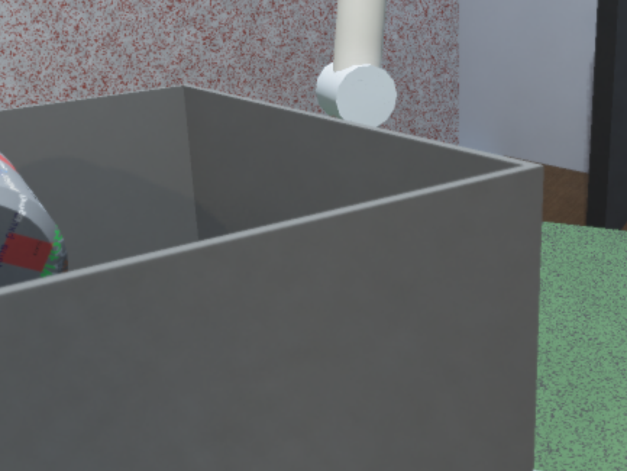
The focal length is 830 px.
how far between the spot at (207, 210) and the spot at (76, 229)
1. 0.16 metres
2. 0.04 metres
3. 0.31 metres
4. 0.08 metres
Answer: 4.
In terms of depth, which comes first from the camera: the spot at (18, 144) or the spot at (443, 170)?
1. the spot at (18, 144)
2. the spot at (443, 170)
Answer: 2.
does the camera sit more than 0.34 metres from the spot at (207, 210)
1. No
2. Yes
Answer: 2.
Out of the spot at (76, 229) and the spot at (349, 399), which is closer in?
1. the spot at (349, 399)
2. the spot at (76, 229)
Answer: 1.
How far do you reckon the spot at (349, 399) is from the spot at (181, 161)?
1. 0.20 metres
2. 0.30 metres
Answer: 2.
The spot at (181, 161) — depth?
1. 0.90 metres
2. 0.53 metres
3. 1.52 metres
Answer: 2.
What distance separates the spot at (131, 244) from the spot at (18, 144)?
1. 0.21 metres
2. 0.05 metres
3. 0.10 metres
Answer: 3.
